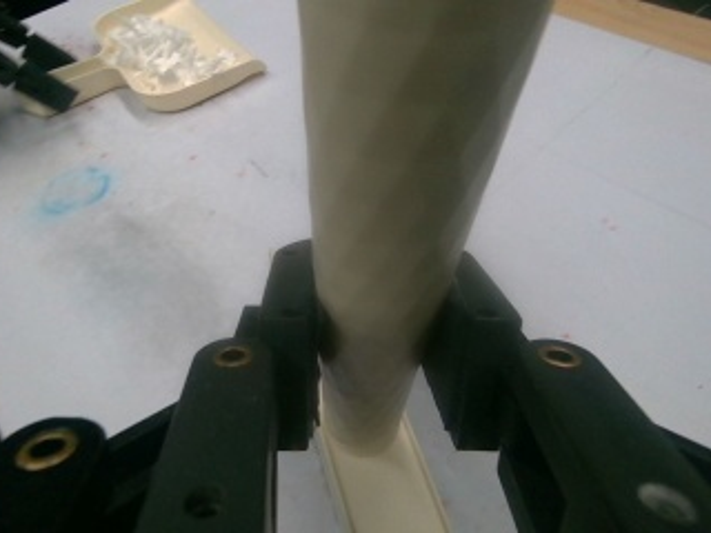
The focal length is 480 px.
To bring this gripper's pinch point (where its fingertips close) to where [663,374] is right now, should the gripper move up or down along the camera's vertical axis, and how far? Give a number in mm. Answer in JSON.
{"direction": "down", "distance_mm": 44}

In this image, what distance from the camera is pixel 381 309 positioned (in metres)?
0.081

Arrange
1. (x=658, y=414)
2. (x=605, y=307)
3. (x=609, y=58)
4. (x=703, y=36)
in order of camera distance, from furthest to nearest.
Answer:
(x=703, y=36) → (x=609, y=58) → (x=605, y=307) → (x=658, y=414)

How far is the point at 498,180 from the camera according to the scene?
31.1 centimetres

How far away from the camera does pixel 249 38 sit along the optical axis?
43.5 centimetres

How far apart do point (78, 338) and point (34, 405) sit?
3.9cm

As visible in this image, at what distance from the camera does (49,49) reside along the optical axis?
1.230 ft

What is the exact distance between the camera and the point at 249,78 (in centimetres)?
39.7

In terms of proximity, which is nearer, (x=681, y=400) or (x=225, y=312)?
(x=681, y=400)

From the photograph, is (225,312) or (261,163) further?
(261,163)

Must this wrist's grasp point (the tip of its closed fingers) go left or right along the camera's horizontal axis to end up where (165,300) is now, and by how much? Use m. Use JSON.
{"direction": "left", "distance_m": 0.112}

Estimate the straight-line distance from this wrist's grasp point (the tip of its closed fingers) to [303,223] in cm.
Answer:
19.3

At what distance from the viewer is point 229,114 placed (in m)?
0.369

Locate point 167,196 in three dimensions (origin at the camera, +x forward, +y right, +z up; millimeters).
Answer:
(321, -128, 48)

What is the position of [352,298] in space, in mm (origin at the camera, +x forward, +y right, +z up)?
(80, -1, -5)

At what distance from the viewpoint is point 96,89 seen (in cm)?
39.3

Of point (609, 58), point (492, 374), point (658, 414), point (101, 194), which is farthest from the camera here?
point (609, 58)

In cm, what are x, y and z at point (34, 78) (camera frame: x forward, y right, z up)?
(34.7, -24.1, 14.1)

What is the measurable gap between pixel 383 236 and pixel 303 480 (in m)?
0.174

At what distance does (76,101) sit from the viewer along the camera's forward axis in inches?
15.24

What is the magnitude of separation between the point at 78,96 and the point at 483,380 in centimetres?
42.7

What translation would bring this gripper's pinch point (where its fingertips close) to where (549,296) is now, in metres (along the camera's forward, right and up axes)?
(0.147, 0.099, -0.009)

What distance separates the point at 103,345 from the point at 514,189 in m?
0.258

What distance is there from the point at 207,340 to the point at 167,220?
0.097 meters

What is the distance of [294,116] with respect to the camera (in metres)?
0.363

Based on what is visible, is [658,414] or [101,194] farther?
[101,194]

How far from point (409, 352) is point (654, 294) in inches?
8.63
